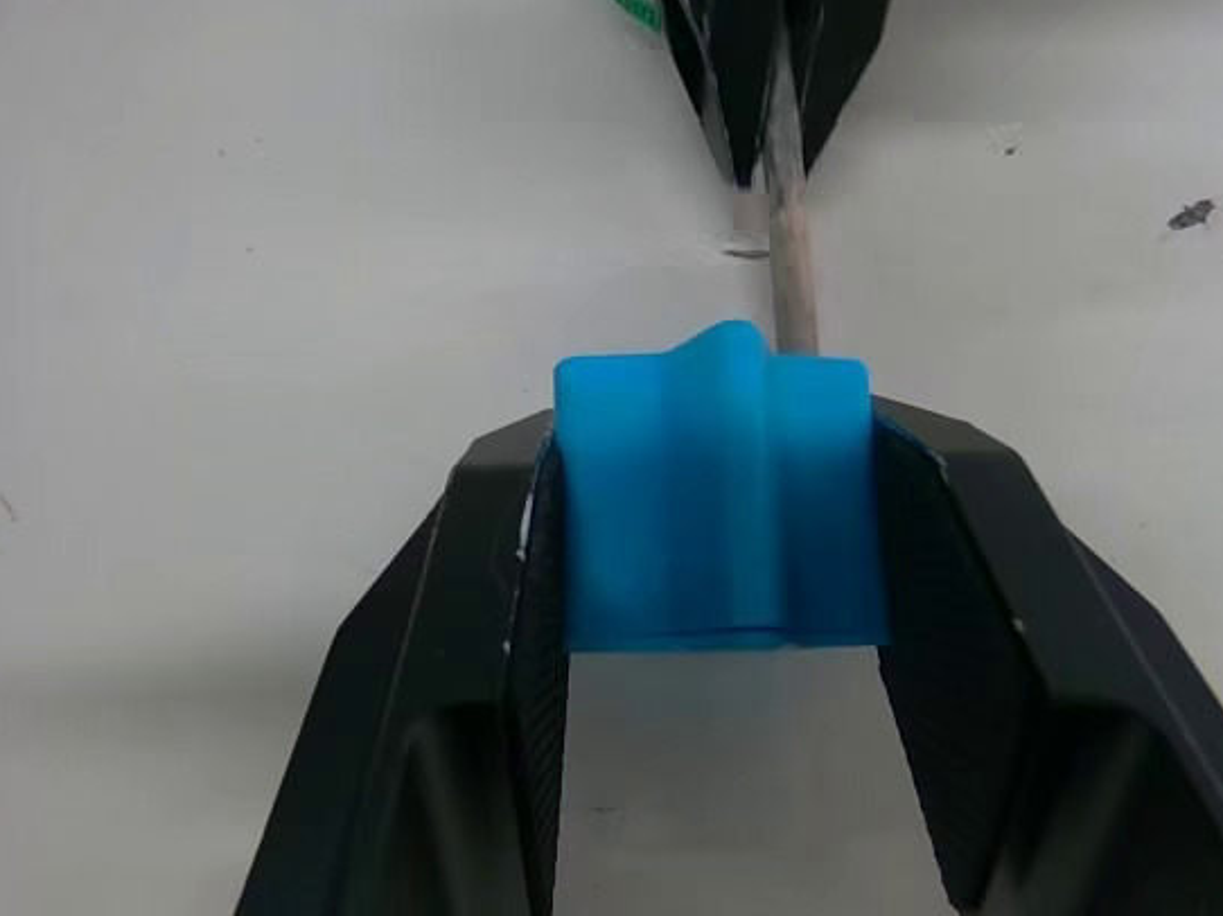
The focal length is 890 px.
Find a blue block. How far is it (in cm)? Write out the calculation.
Location: (720, 497)
Edge pixels: (709, 327), (727, 649)
Apparent size = sqrt((727 - 709)**2 + (649 - 327)**2) = 323 px
Actual size ~ 3.0 cm
Distance = focal length * actual size / apparent size = 890 * 3.0 / 323 = 8.3 cm
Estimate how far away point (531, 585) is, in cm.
6.8
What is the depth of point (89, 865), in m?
0.092
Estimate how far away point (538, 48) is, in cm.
12.1
